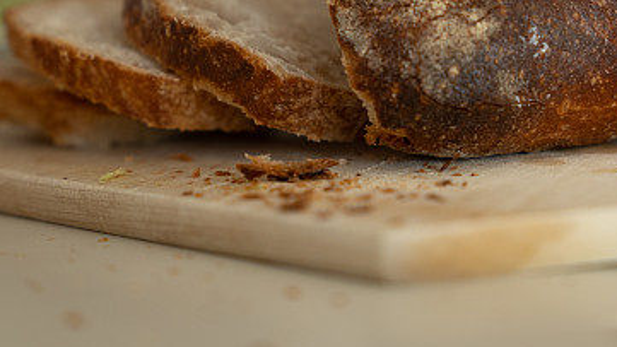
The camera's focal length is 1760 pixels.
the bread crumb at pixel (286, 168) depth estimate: 556 millimetres
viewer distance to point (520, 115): 555 millimetres
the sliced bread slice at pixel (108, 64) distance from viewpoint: 600 millimetres
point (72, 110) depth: 627 millimetres
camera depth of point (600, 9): 562 millimetres
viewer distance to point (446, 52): 547 millimetres
